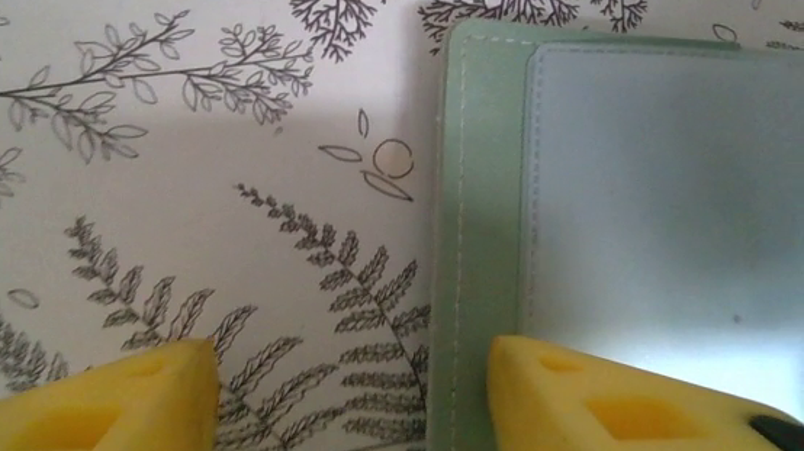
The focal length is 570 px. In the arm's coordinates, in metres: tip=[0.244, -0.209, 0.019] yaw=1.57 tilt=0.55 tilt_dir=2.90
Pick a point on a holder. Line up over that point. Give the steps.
Holder: at (478, 242)
Going straight down, the gripper lands at: (349, 351)
Gap right in the image ≈ 0.022 m
Gap up in the image ≈ 0.019 m
Image right, in the arm's axes = (cos(yaw), sin(yaw)) = (cos(1.57), sin(1.57)) = (0.001, 1.000)
Image up, in the arm's axes = (-sin(yaw), cos(yaw)) = (-1.000, 0.001)
Move = gap right * image right + gap up * image up = 0.022 * (0.001, 1.000) + 0.019 * (-1.000, 0.001) = (-0.019, 0.022) m
Goal = tip + move = (0.244, -0.209) + (-0.019, 0.022) = (0.225, -0.187) m
Distance to move = sqrt((-0.019)^2 + 0.022^2) = 0.029 m
Already lined up (within 0.02 m)? 0.029 >= 0.02, so no
